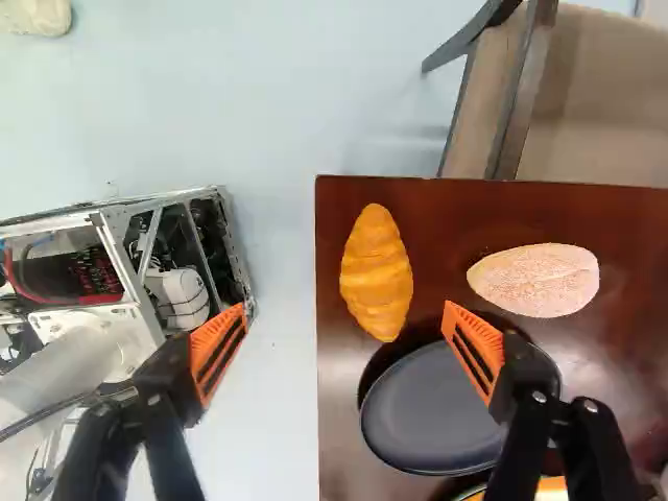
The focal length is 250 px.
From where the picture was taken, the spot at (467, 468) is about 0.356 m away.
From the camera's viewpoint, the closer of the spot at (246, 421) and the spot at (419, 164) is the spot at (419, 164).
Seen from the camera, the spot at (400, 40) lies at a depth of 0.794 m.
